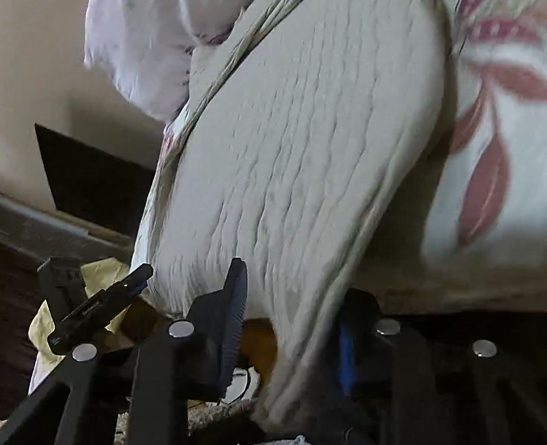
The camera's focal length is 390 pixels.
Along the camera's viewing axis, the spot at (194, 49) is 64.1 centimeters out.
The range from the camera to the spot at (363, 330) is 7.7 centimeters.
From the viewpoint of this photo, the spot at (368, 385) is 6.3 centimeters away.
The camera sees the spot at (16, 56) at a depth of 106.3 centimeters.
